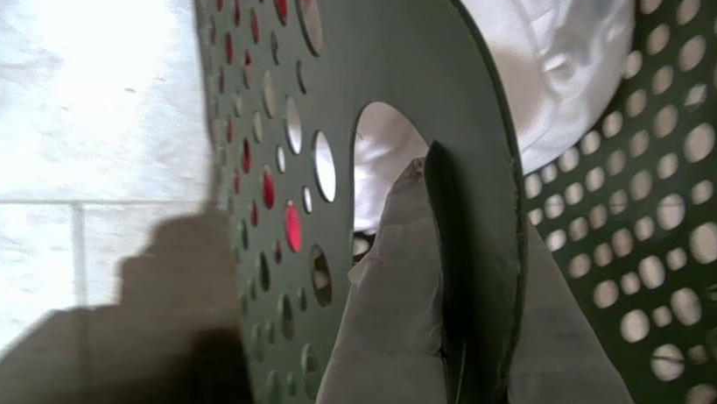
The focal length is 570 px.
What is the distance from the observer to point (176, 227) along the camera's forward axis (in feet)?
1.66

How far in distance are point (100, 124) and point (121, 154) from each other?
29mm

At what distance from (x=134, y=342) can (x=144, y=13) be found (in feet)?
0.96

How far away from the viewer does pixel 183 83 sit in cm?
44.2

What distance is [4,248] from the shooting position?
1.490ft

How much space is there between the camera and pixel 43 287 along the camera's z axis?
0.48 m

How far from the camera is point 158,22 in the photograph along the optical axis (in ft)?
1.36

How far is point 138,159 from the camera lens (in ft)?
1.51

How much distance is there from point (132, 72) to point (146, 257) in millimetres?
165

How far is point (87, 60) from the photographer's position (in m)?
0.41

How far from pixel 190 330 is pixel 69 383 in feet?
0.37

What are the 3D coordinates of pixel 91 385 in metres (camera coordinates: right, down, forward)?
(-0.244, 0.168, 0.531)

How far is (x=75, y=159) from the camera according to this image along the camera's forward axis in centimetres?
44.1

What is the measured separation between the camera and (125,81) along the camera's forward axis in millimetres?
425

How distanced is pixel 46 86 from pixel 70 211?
0.10 metres

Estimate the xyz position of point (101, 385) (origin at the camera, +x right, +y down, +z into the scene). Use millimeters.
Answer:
(-237, 169, 535)

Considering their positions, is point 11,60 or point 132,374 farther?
point 132,374

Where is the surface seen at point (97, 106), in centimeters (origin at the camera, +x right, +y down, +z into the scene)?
(-18.7, -6.8, 42.6)

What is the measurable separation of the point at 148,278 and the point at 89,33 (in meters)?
0.21
